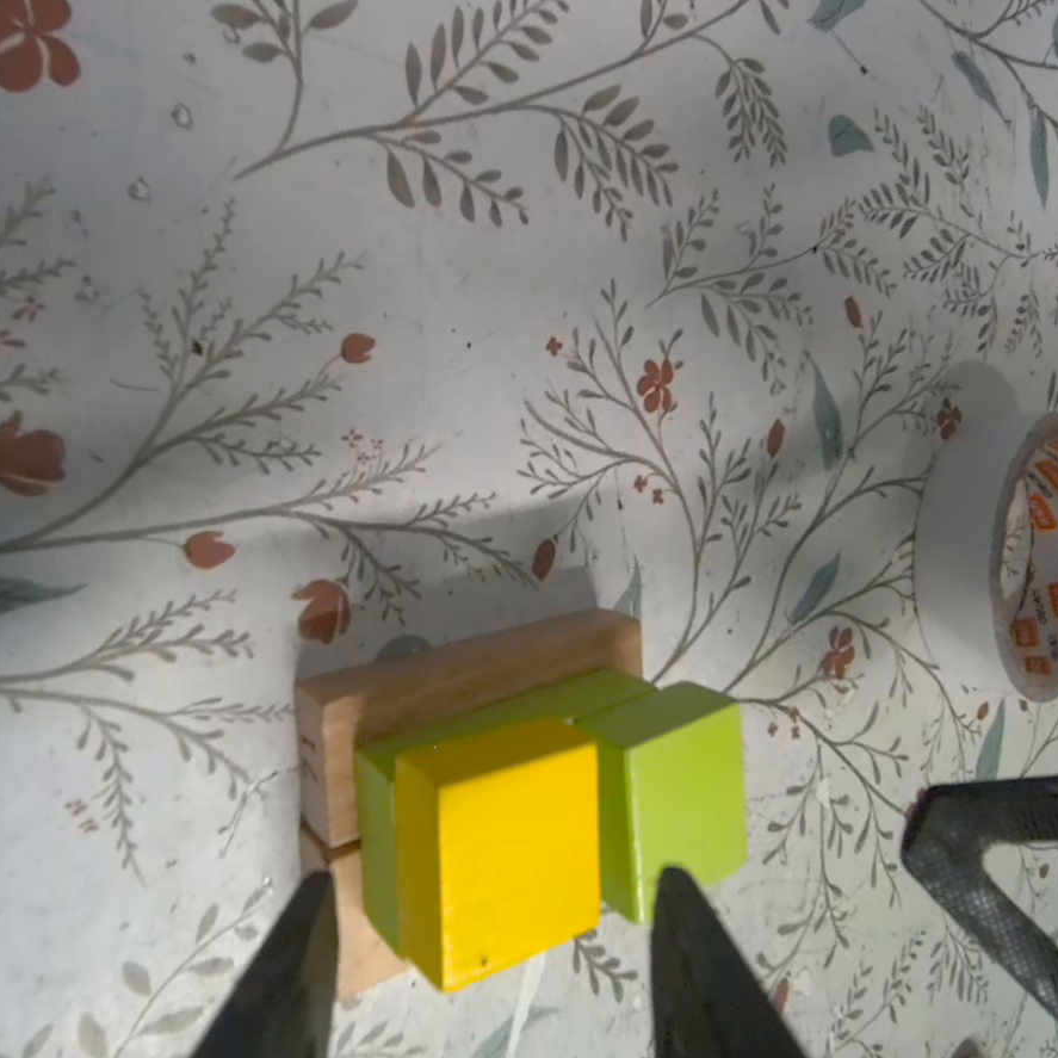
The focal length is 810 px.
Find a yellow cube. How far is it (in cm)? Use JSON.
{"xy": [495, 798], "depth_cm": 12.2}
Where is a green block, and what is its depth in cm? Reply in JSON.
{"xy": [670, 743], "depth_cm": 14.1}
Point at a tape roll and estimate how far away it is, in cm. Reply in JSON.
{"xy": [996, 480], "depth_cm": 25.2}
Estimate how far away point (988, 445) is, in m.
0.26
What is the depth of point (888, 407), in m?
0.26
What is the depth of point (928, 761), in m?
0.28
